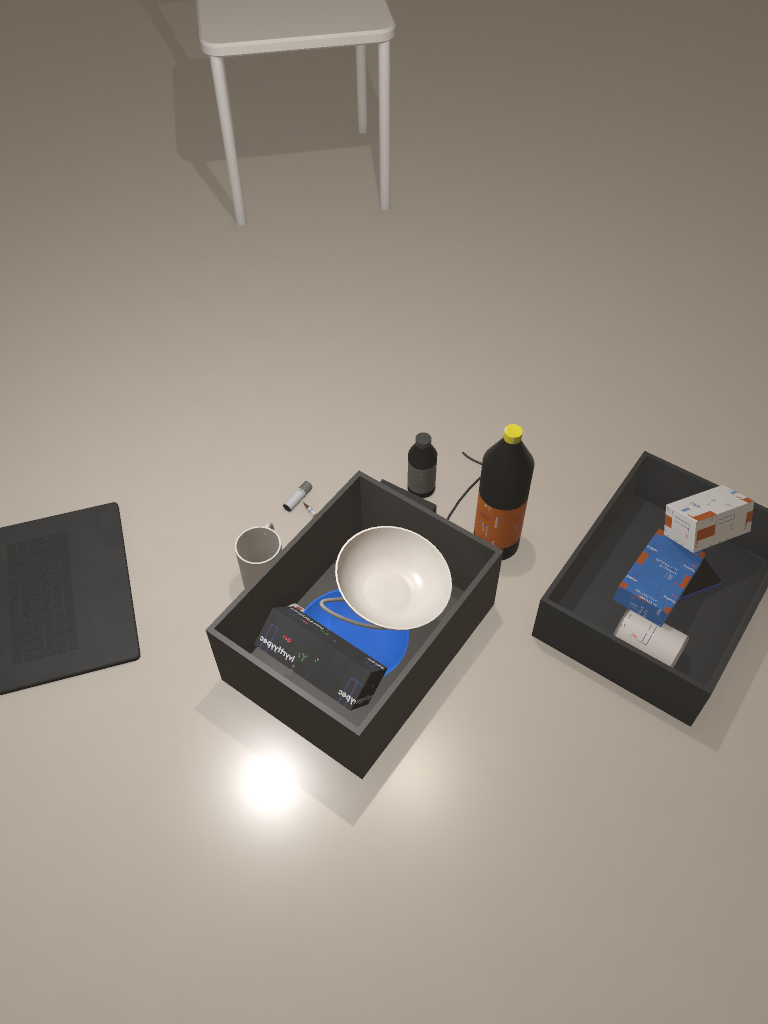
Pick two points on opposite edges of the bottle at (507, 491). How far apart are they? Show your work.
Physical size ≈ 8.6 cm
Opposite edges: (479, 486), (528, 495)
Size in pixels = √((528 − 479)² + (495 − 486)²) = 50 px
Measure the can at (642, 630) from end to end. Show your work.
Physical size ≈ 11.0 cm
Opposite edges: (621, 619), (681, 652)
Size in pixels = √((681 − 621)² + (652 − 619)²) = 68 px
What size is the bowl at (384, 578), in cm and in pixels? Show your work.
Physical size ≈ 18.9 cm
Opposite edges: (336, 578), (450, 578)
Size in pixels = 450 − 336 = 114 px
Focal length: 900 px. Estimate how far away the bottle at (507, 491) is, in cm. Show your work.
Distance = focal length × physical size / size in pixels = 900 × 8.6 / 50 = 154.8 cm
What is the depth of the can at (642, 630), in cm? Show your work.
Distance = focal length × physical size / size in pixels = 900 × 11.0 / 68 = 145.6 cm
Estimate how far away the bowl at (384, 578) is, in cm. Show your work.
Distance = focal length × physical size / size in pixels = 900 × 18.9 / 114 = 149.2 cm
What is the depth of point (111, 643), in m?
1.565
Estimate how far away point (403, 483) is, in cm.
179.5
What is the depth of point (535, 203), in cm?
237.3
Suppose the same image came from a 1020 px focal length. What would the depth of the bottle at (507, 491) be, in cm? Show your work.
Distance = focal length × physical size / size in pixels = 1020 × 8.6 / 50 = 175.4 cm
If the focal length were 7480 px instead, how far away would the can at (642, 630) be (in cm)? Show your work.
Distance = focal length × physical size / size in pixels = 7480 × 11.0 / 68 = 1210.0 cm
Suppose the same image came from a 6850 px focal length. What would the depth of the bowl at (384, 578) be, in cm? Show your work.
Distance = focal length × physical size / size in pixels = 6850 × 18.9 / 114 = 1135.7 cm
